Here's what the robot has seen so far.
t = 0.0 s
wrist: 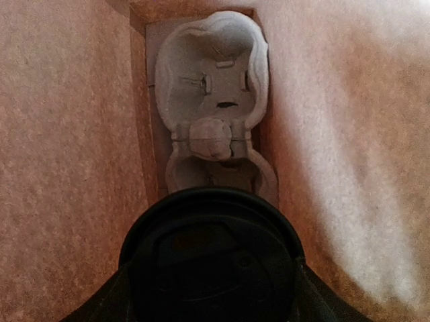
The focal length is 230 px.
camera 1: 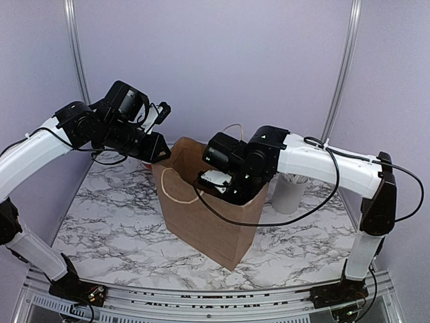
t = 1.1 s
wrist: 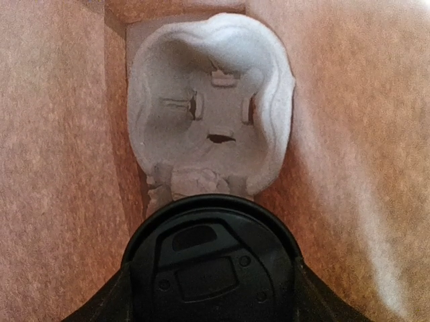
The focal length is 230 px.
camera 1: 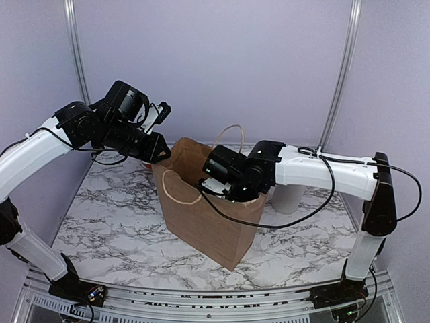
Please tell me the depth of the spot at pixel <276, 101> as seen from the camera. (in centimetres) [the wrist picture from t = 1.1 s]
approx. 12.4 cm
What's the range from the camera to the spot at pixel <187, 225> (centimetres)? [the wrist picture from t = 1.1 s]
approx. 8.5 cm
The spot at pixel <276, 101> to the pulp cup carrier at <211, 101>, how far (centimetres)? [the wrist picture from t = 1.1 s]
approx. 5.5 cm
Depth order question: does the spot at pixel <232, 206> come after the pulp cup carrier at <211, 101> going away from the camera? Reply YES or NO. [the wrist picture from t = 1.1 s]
NO
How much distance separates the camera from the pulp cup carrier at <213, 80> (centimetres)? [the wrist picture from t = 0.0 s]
approx. 21.1 cm
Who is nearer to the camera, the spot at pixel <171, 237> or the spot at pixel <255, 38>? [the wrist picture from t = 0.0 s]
the spot at pixel <171, 237>
